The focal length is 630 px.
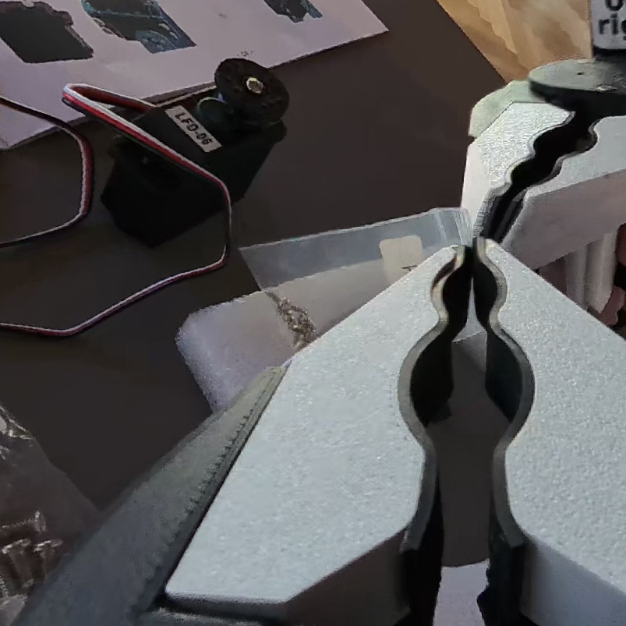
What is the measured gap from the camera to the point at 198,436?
92 millimetres

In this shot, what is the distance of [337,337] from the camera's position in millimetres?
105

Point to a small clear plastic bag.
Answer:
(349, 255)

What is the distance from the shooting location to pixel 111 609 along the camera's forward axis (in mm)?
72

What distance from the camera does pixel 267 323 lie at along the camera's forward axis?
0.20 metres

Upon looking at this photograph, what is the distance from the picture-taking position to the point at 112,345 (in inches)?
7.29

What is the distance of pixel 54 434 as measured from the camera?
6.64 inches

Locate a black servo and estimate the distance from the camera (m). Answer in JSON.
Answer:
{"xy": [190, 156], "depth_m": 0.180}

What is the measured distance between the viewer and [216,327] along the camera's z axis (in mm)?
187

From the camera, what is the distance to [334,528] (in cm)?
7.4

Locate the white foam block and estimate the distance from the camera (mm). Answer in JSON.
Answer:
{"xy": [231, 346], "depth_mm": 186}
